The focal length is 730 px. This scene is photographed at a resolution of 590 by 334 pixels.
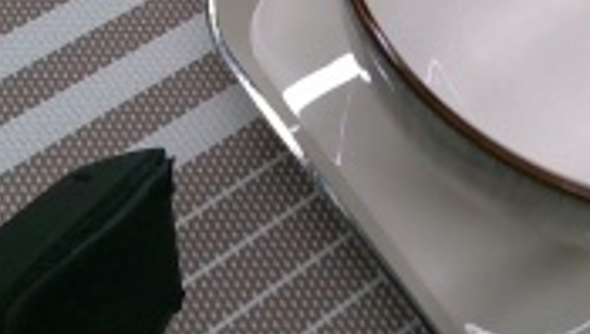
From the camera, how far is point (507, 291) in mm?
166

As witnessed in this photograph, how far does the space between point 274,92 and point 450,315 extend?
7.0 centimetres

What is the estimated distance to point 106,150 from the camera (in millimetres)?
189

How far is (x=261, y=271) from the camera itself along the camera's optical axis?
0.571 ft

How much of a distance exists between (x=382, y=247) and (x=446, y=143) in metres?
0.053

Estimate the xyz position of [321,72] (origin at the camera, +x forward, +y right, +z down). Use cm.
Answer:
(19.0, 0.8, -2.4)

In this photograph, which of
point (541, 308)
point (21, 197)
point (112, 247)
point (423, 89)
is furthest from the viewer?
point (21, 197)

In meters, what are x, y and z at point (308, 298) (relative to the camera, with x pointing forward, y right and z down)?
(0.171, 0.004, 0.030)

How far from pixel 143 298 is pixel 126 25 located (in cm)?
12.5

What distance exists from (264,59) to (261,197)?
0.121 ft

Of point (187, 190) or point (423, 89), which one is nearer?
point (423, 89)

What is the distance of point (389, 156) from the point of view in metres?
0.181

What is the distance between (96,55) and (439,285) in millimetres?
105

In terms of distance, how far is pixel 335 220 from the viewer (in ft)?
0.581

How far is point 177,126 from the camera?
18.9cm

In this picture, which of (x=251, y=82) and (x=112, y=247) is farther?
(x=251, y=82)

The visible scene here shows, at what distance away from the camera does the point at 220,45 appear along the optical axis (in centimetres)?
17.8

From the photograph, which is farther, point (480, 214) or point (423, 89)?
point (480, 214)

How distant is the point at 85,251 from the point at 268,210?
0.101m

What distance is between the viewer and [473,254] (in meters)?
0.170

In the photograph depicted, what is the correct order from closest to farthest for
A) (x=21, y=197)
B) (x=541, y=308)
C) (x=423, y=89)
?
(x=423, y=89)
(x=541, y=308)
(x=21, y=197)

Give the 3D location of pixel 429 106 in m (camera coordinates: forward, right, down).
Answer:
(0.111, 0.021, -0.009)

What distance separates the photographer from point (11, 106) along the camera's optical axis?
0.195 meters
